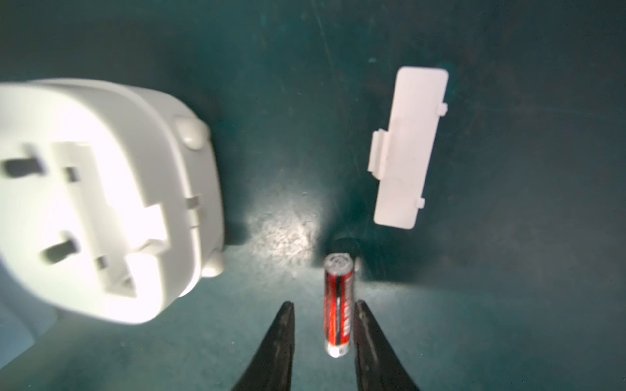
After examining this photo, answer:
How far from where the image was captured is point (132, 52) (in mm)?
103

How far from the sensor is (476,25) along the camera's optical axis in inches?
2.91

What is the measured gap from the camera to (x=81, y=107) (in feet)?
0.217

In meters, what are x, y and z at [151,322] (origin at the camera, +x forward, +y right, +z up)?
(0.159, -0.121, -0.089)

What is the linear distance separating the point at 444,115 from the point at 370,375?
8.5 centimetres

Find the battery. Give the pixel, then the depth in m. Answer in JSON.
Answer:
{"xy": [338, 304], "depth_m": 0.101}

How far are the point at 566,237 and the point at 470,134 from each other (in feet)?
0.181

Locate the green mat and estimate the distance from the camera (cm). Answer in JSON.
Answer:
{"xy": [508, 304], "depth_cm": 9.8}

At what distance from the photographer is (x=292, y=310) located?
0.090 meters

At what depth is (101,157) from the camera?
0.071m

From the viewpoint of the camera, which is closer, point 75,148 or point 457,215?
point 75,148

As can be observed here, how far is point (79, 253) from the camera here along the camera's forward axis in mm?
83

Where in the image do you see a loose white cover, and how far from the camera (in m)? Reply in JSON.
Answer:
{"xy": [406, 152], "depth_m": 0.089}

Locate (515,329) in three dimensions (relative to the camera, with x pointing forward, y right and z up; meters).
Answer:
(0.101, 0.092, -0.059)

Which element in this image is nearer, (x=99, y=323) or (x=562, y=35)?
(x=562, y=35)

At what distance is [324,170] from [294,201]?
2.1 cm

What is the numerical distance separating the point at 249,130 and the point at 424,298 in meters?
0.112

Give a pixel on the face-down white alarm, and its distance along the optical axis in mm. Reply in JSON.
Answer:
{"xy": [101, 202], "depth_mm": 79}

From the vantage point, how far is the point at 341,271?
0.099 meters

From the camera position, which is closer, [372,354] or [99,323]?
[372,354]

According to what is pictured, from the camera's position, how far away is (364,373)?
0.199 ft
